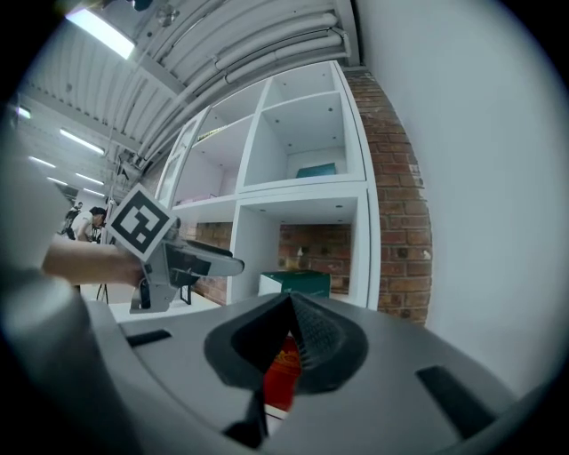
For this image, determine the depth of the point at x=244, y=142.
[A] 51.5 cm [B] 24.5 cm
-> A
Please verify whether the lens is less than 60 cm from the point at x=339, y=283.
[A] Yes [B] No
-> A
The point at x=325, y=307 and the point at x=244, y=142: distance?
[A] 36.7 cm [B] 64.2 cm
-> B
